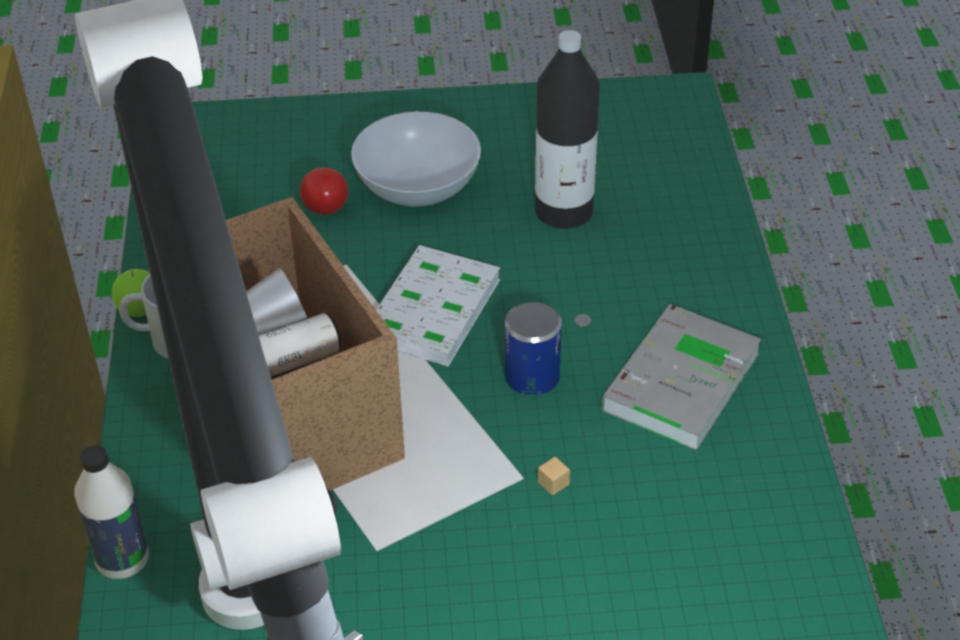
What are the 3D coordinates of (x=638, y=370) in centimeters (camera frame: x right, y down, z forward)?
(21.1, 6.7, 210.1)

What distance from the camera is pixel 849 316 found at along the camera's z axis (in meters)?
3.492

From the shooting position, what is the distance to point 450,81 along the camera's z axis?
4.129 metres

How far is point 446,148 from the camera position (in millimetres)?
2448

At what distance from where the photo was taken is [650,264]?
229.0 centimetres

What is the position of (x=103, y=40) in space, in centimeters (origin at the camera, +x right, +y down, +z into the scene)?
(-31.1, -23.1, 130.4)

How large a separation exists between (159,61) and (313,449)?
71.9 cm

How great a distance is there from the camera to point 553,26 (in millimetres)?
4302

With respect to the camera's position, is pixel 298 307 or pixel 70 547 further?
pixel 70 547

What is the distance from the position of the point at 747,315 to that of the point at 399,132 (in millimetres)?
623

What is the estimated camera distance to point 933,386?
334.0 centimetres

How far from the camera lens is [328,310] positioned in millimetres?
2059

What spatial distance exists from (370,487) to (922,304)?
6.248 ft

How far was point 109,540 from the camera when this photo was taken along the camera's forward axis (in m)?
1.851

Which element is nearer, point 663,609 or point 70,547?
point 663,609

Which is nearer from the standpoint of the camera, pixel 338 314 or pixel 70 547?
pixel 338 314

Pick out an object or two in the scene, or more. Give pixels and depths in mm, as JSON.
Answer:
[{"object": "bowl", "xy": [416, 157], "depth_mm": 2457}]

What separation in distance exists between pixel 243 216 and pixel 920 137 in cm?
238.6
